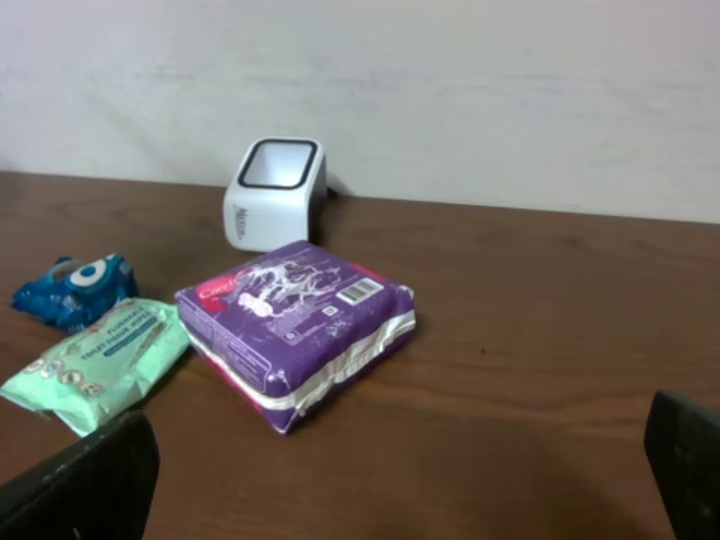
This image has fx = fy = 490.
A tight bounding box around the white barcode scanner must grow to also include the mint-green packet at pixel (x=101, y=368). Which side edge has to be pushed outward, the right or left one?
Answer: left
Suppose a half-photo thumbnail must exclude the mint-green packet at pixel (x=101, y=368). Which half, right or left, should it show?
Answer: right
